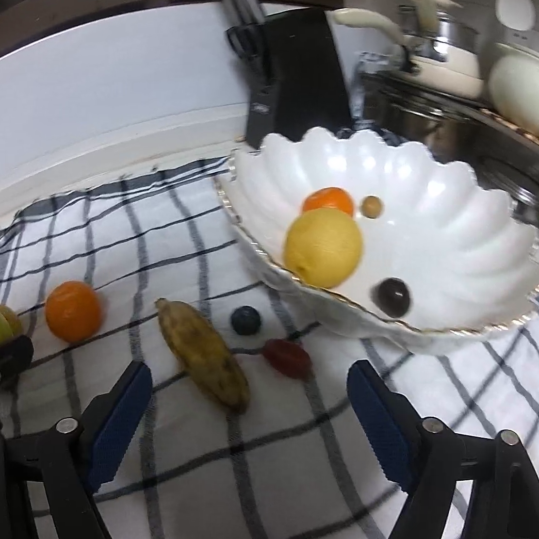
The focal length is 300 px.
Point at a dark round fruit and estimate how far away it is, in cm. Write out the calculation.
Pixel: (245, 319)
Endpoints: (230, 320), (261, 320)
Apparent span = 261 - 230 = 31 px
Actual span ≈ 2.0 cm
Depth = focal length × actual span / apparent span = 300 × 2.0 / 31 = 19.4 cm
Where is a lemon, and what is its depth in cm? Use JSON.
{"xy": [323, 240], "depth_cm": 18.3}
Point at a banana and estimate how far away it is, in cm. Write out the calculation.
Pixel: (191, 337)
Endpoints: (182, 368), (223, 340)
Apparent span = √((223 - 182)² + (368 - 340)²) = 50 px
Actual span ≈ 2.8 cm
Depth = focal length × actual span / apparent span = 300 × 2.8 / 50 = 16.8 cm
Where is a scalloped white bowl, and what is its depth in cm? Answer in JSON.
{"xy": [445, 234], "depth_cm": 25.9}
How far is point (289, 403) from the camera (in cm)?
16.4
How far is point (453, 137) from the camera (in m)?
0.349
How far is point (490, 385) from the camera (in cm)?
15.4
